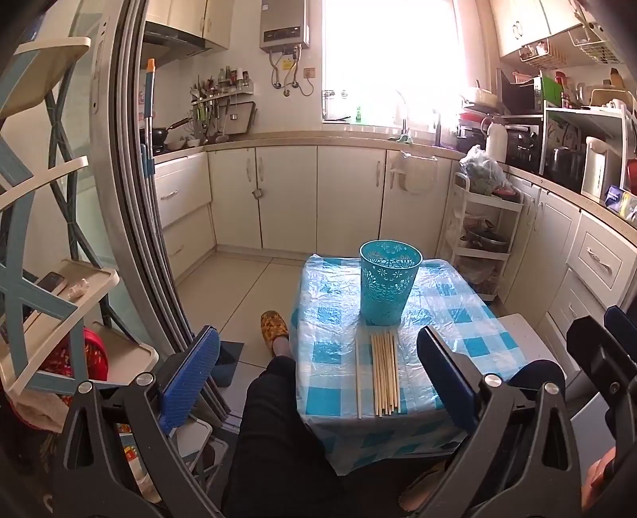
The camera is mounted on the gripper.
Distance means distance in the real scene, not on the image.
* **the spot at (232, 206) to the spot at (403, 238) straight line:** 4 feet
* **farther object (the spot at (161, 330) | the spot at (232, 206)):** the spot at (232, 206)
* **nearest pick (the spot at (122, 294), the spot at (157, 104)):** the spot at (122, 294)
* **the spot at (403, 354) vs the spot at (208, 149) farther:** the spot at (208, 149)
* **the spot at (157, 104) → the spot at (161, 330) length:** 6 feet
* **the spot at (403, 238) range from camera:** 4 feet
